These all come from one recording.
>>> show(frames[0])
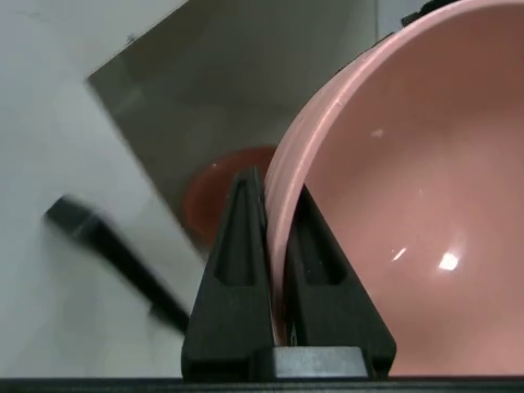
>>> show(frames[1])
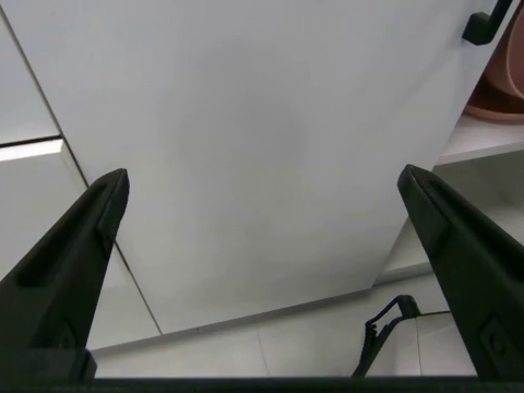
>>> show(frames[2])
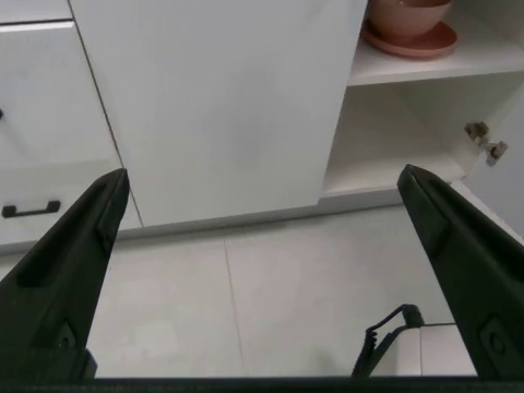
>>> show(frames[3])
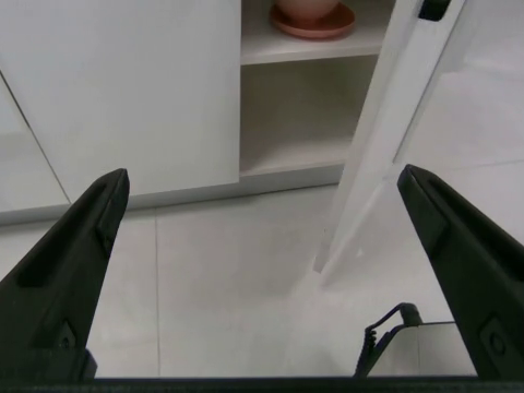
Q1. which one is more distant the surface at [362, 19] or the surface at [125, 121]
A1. the surface at [362, 19]

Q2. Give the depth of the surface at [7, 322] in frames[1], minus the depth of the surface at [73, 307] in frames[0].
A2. -6.9cm

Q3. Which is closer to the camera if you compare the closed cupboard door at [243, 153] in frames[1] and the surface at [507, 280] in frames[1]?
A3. the surface at [507, 280] in frames[1]

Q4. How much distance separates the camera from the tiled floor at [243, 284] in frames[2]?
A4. 78.4cm

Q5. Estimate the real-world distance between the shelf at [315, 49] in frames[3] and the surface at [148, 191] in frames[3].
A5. 45.8cm

